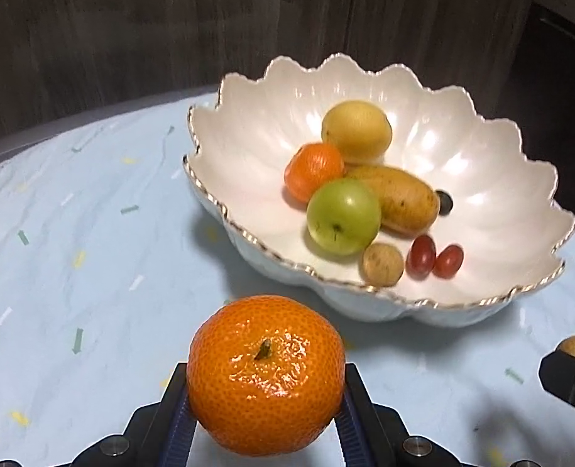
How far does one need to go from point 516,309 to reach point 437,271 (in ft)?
0.237

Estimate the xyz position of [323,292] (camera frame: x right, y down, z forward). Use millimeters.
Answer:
(18, 29, 189)

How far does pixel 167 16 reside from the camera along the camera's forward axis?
43.8cm

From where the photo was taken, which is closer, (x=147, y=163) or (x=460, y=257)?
(x=460, y=257)

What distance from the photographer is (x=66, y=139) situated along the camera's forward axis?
1.125 ft

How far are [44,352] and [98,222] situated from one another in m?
0.112

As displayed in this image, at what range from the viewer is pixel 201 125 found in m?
0.260

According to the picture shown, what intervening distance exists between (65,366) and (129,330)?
0.045 meters

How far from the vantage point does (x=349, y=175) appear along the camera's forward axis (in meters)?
0.281

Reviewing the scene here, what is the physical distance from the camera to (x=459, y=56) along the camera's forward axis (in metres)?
0.676

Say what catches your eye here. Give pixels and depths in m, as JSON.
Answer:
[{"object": "glossy orange mandarin", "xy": [267, 375], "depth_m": 0.090}]

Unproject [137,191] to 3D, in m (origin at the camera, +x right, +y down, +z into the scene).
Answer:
(-0.120, -0.036, 0.295)

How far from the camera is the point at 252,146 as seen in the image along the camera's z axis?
1.014 ft

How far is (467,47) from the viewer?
2.174 feet

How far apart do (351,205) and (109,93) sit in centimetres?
41.9

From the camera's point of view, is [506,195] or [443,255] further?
[506,195]

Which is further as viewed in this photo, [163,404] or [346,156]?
[346,156]

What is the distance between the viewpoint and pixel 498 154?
312 millimetres
